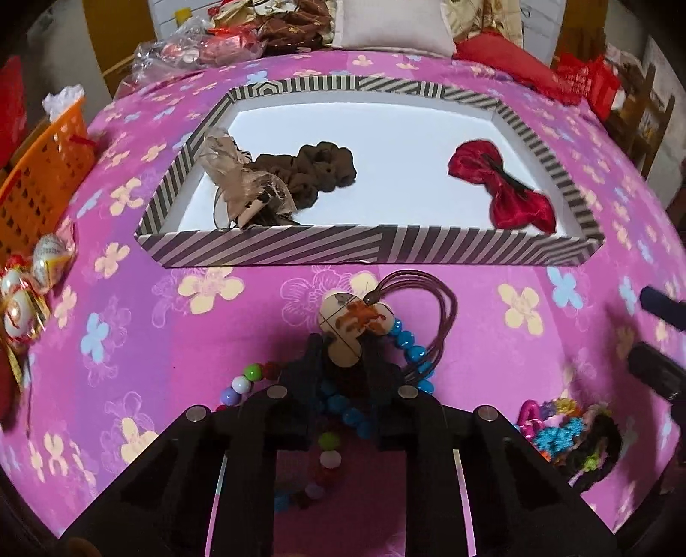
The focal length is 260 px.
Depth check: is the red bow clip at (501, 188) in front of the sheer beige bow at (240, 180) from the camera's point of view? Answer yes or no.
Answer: no
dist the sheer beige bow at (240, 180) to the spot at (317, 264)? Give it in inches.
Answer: It comes to 2.6 inches.
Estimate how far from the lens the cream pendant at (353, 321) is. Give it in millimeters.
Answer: About 120 millimeters.
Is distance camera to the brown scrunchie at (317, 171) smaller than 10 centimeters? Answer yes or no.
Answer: no
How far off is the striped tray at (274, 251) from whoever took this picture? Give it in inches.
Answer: The depth is 5.5 inches.
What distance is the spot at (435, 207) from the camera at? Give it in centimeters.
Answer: Depth: 17.6 centimeters.
